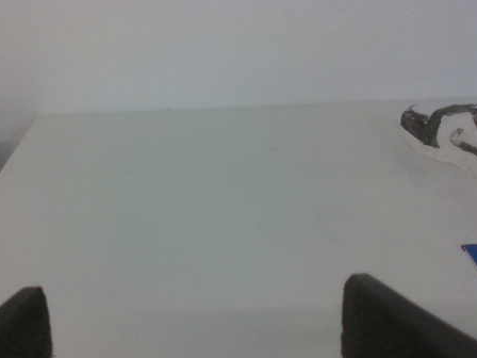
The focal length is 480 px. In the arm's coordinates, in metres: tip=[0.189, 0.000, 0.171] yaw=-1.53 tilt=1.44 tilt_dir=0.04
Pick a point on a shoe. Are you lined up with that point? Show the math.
Shoe: pixel (464, 136)
Spot straight below the gripper: below the picture
Offset right in the picture ≈ 0.257 m
Offset up in the picture ≈ 0.321 m
Picture right, in the arm's axes = (cos(yaw), sin(yaw)) = (cos(-1.53), sin(-1.53)) = (0.041, -0.999)
Picture up, in the arm's axes = (-sin(yaw), cos(yaw)) = (0.999, 0.041)
Move = offset right × picture right + offset up × picture up = 0.257 × (0.041, -0.999) + 0.321 × (0.999, 0.041) = (0.331, -0.244) m
New position = tip + move = (0.189, 0.000) + (0.331, -0.244) = (0.520, -0.244) m
Length of the move = √(0.331² + (-0.244)²) = 0.411 m
Lined up (within 0.02 m)? 0.411 ≥ 0.02, so no
